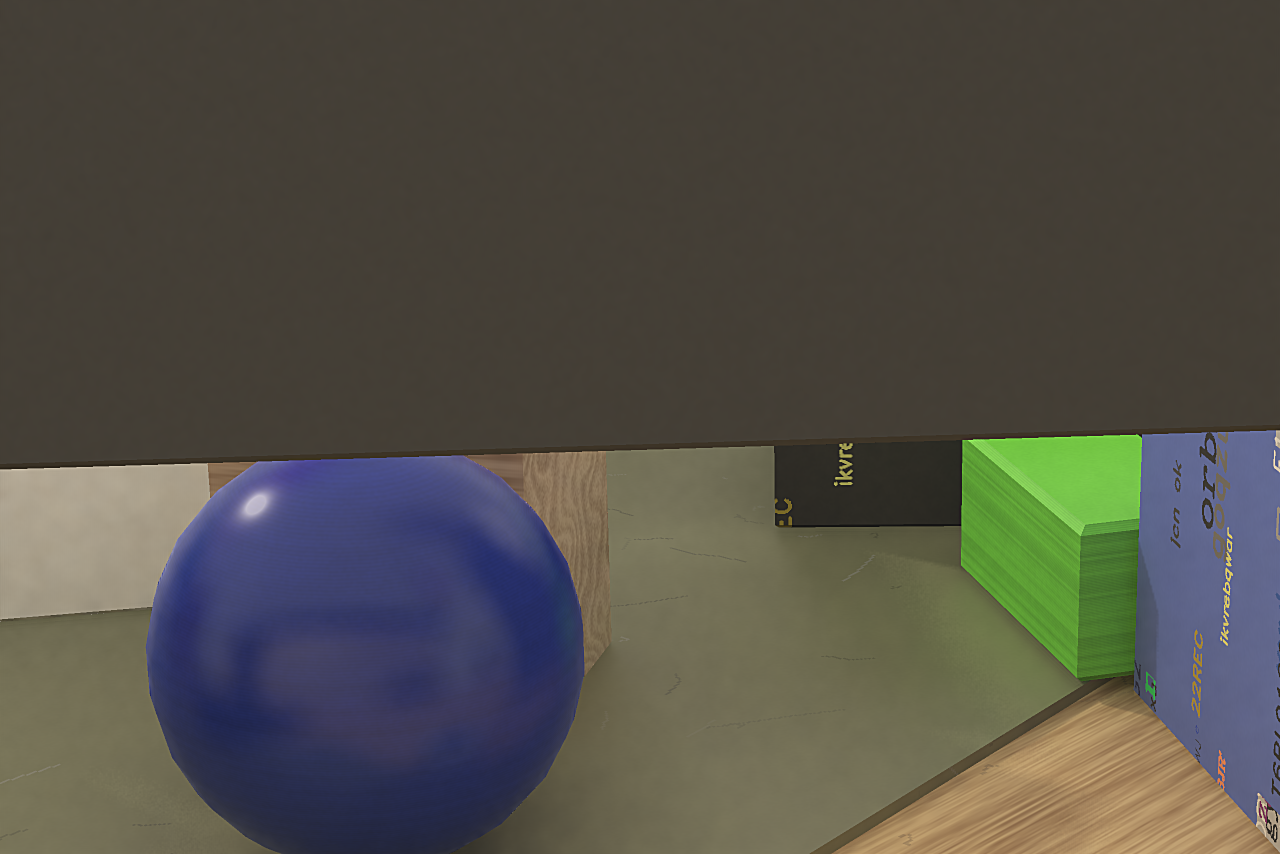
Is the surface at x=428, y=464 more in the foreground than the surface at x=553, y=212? No
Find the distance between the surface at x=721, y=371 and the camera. 304 mm
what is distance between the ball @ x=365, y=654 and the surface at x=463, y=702 16 mm
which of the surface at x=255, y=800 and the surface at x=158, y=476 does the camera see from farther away The surface at x=158, y=476
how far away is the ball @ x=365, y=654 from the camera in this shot 394 mm
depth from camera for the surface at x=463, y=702 399 mm
